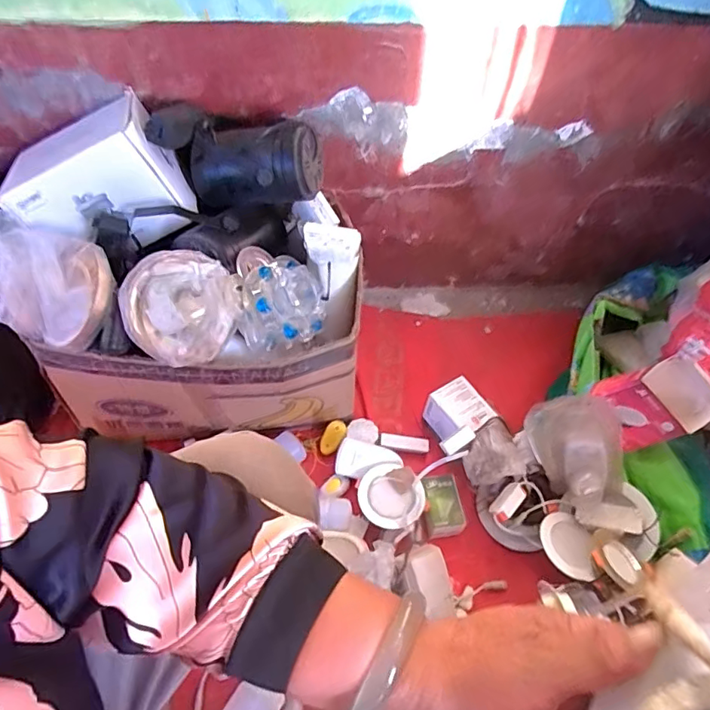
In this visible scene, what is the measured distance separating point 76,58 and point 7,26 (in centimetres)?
8.6

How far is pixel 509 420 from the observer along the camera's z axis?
3.298 ft

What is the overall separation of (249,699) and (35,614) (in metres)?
0.524

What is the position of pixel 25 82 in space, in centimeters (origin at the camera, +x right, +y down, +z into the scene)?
(-45.4, -37.5, 71.2)

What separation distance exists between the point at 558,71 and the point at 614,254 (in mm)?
441

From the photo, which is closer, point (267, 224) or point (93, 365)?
point (93, 365)

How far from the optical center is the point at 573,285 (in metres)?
1.089

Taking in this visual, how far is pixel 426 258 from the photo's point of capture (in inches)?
39.88

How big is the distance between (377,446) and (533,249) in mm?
492

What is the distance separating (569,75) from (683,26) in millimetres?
146

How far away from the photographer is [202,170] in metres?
0.696

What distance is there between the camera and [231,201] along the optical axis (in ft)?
2.363

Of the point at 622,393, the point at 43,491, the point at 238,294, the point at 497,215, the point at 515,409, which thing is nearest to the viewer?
the point at 43,491

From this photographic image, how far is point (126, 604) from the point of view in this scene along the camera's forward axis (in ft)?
0.890

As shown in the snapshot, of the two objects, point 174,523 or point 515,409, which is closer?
point 174,523

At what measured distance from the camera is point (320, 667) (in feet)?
0.859

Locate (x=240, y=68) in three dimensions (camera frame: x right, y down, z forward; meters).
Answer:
(-0.153, -0.383, 0.691)

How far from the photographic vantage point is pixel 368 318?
3.390ft

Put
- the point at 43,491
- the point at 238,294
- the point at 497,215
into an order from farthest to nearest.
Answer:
the point at 497,215 > the point at 238,294 > the point at 43,491

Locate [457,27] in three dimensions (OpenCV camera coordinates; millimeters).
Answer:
(128, -411, 649)

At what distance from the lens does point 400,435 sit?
34.79 inches

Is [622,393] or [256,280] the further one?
[622,393]

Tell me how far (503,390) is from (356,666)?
826 mm
